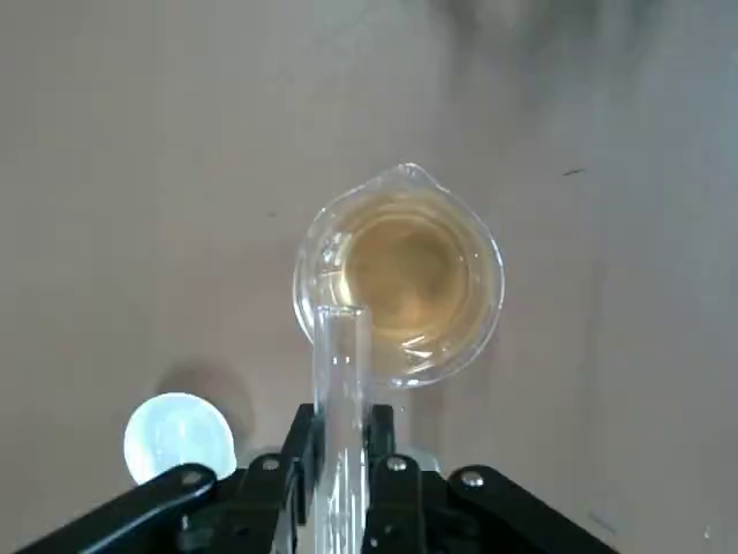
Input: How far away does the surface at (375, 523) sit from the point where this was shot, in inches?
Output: 3.2 inches
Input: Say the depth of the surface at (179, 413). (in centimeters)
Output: 25.8 centimeters
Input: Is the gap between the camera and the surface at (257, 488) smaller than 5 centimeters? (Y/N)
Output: N
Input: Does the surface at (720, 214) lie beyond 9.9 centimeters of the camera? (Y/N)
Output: Y
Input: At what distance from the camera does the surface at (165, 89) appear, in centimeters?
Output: 26.5 centimeters
